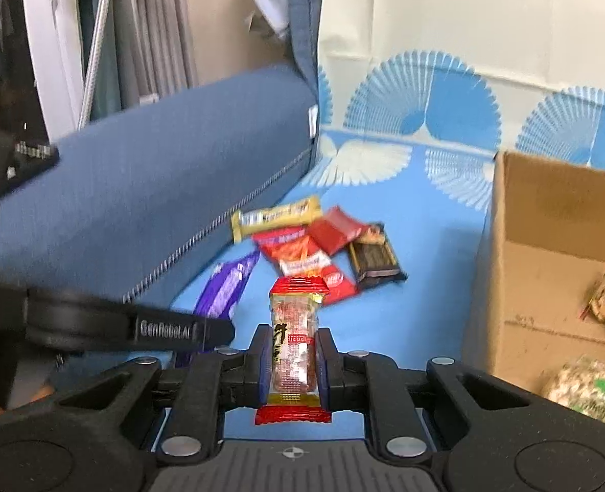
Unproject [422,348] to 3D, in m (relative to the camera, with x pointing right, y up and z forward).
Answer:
(0.106, -0.089, 0.316)

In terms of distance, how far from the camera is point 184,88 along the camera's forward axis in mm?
990

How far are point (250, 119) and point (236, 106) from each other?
2.8 centimetres

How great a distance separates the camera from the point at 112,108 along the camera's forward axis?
31.27 inches

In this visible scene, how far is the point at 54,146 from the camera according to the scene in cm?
29.4

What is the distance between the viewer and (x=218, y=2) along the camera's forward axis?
871 mm

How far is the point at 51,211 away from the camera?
0.857 feet

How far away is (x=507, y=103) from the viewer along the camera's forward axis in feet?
1.774

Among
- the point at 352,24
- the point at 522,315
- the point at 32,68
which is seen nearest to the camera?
the point at 522,315

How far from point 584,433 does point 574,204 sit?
373 millimetres

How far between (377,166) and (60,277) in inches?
20.48

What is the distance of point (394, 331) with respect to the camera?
0.335 meters

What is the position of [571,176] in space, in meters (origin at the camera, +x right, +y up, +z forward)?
(0.274, 0.071, 0.315)

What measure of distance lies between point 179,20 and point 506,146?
89.4 centimetres

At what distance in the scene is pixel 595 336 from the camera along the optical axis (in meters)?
0.257

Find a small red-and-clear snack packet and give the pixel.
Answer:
[295,343]

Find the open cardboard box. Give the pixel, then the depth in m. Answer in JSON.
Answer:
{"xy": [534, 261], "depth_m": 0.356}

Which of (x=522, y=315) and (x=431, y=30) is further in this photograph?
(x=431, y=30)

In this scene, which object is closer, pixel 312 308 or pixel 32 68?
pixel 312 308
